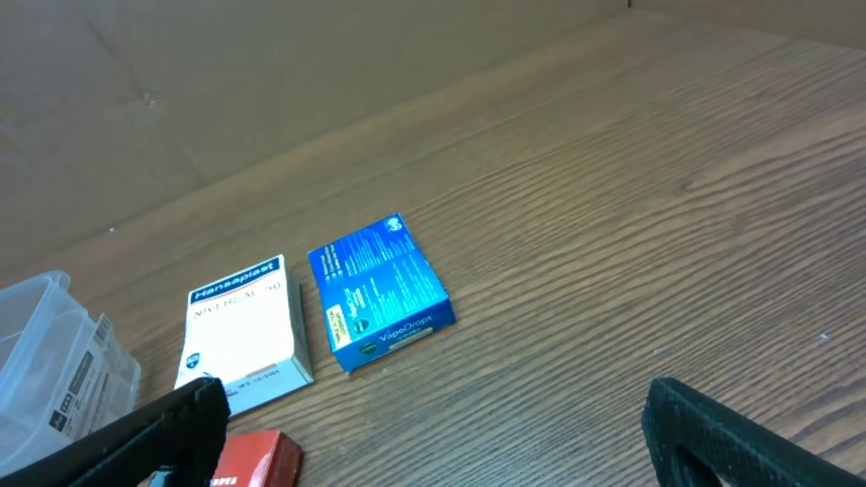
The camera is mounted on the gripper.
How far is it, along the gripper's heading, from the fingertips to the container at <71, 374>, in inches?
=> 5.4 inches.
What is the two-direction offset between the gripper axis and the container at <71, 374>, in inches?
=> 8.8 inches to the left and 4.5 inches down.
